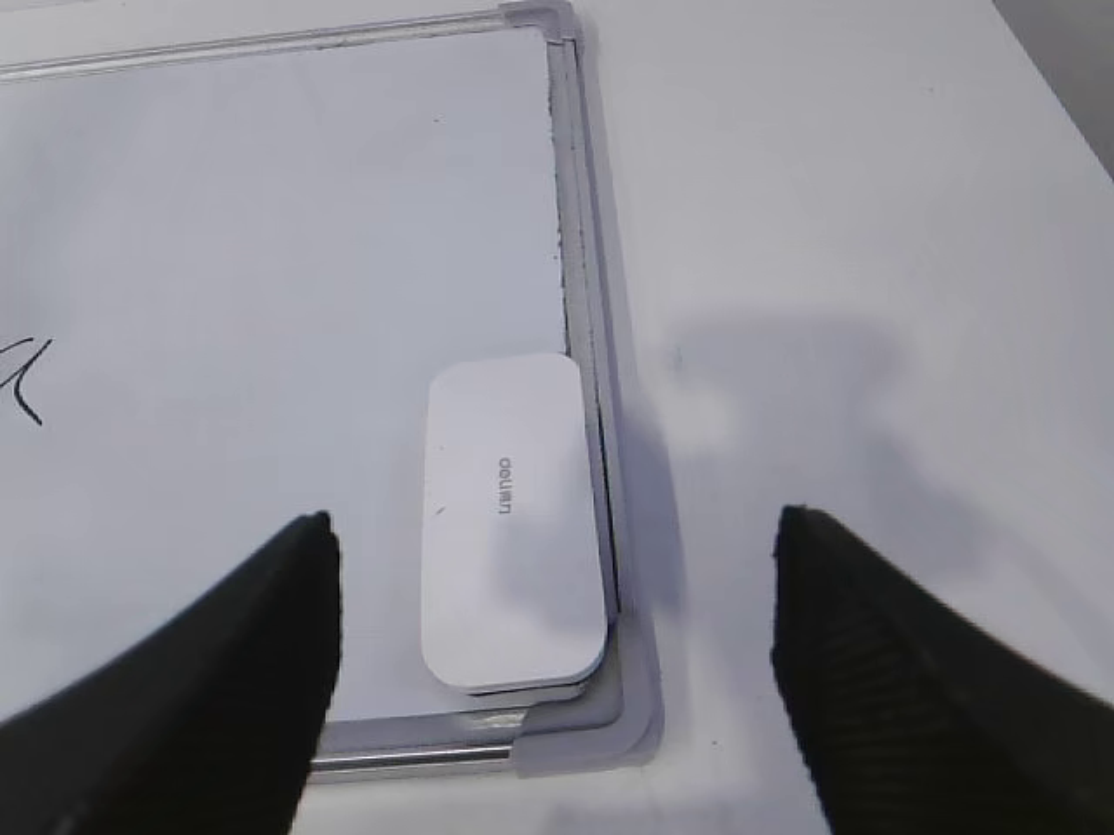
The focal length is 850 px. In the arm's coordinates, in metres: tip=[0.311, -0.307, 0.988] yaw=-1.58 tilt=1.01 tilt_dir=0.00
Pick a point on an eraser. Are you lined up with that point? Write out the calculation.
Eraser: pixel (517, 524)
Where the gripper would land if lowered straight down: (549, 783)
Offset right in the picture ≈ -0.011 m
Offset up in the picture ≈ 0.077 m
Picture right, in the arm's axes = (cos(yaw), sin(yaw)) = (cos(-1.58), sin(-1.58)) = (-0.009, -1.000)
Picture up, in the arm's axes = (-sin(yaw), cos(yaw)) = (1.000, -0.009)
Move = offset right × picture right + offset up × picture up = -0.011 × (-0.009, -1.000) + 0.077 × (1.000, -0.009) = (0.077, 0.010) m
Goal = tip + move = (0.311, -0.307) + (0.077, 0.010) = (0.388, -0.297) m
Length of the move = √(0.077² + 0.010²) = 0.078 m
Lined up (within 0.02 m)? 0.078 ≥ 0.02, so no
